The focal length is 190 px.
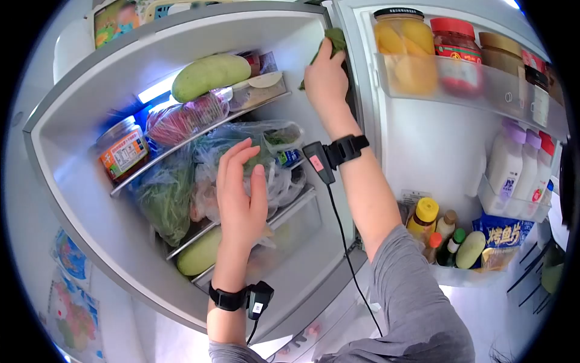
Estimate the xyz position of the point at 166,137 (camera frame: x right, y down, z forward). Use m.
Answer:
(-0.211, -0.076, 0.262)

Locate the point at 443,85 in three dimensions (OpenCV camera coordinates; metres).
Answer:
(0.212, -0.132, 0.163)

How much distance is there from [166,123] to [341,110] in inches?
10.92

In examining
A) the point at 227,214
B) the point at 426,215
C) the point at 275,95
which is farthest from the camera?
the point at 275,95

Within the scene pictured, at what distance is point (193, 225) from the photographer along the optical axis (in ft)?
1.237

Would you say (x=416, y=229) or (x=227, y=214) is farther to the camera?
(x=416, y=229)

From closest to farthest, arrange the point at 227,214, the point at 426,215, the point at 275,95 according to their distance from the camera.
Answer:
the point at 227,214 → the point at 426,215 → the point at 275,95

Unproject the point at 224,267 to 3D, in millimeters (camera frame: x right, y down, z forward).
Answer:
(-88, 117, 222)

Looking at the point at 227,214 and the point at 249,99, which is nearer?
the point at 227,214

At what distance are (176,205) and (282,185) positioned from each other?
229 millimetres

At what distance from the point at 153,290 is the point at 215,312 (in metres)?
0.134

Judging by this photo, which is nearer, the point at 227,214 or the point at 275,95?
the point at 227,214

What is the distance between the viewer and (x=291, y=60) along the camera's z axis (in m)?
0.396

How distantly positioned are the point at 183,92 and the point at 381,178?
334 millimetres

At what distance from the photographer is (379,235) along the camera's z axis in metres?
0.240

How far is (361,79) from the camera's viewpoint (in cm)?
26.9

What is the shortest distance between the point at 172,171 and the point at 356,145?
336 millimetres

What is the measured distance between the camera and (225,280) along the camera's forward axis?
22.0 centimetres

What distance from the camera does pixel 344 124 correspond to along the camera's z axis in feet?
0.838

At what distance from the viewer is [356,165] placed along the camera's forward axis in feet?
0.842

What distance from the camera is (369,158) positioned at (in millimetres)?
252

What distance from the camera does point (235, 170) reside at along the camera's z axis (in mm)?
214

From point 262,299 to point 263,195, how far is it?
0.153m
